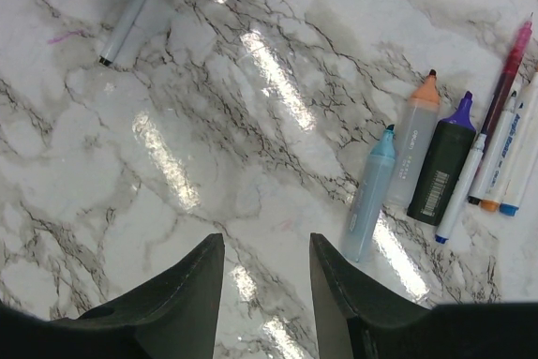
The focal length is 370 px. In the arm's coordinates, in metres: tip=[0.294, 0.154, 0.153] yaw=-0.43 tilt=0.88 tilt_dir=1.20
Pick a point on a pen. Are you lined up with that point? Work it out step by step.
Pen: at (119, 35)
Going straight down, the gripper lands at: (286, 221)
Error right in the picture ~ -0.131 m
Error up in the picture ~ 0.150 m
Picture right, in the arm's axes = (cos(yaw), sin(yaw)) = (cos(-0.43), sin(-0.43)) = (0.909, -0.417)
Picture up, in the arm's axes = (-sin(yaw), cos(yaw)) = (0.417, 0.909)
Move = error right * picture right + error up * picture up = -0.131 * (0.909, -0.417) + 0.150 * (0.417, 0.909) = (-0.057, 0.191) m
New position = tip + move = (0.294, 0.154) + (-0.057, 0.191) = (0.237, 0.345) m
Length of the move = sqrt((-0.057)**2 + 0.191**2) = 0.199 m
Lined up (within 0.02 m)? 0.199 >= 0.02, so no
